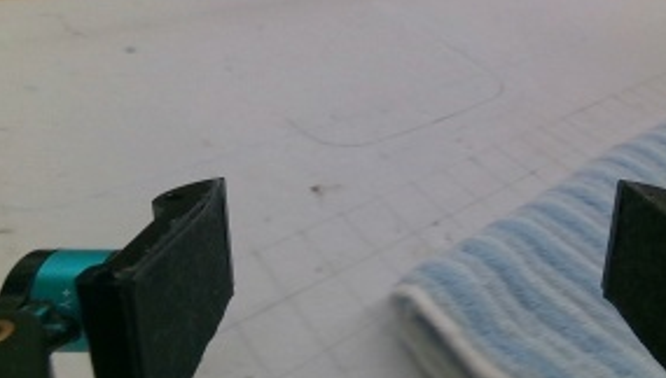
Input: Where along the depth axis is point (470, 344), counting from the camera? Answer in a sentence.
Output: The camera is 6.3 inches from point (470, 344).
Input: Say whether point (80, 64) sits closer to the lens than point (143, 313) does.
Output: no
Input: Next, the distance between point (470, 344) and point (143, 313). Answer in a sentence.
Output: It comes to 4.7 inches.
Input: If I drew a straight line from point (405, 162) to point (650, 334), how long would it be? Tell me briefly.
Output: roughly 6.4 inches
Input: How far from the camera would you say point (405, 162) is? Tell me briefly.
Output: 9.5 inches, roughly.
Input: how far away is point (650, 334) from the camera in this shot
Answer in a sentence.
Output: The camera is 3.3 inches from point (650, 334).
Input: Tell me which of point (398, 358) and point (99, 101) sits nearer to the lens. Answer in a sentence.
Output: It looks like point (398, 358) is nearer.
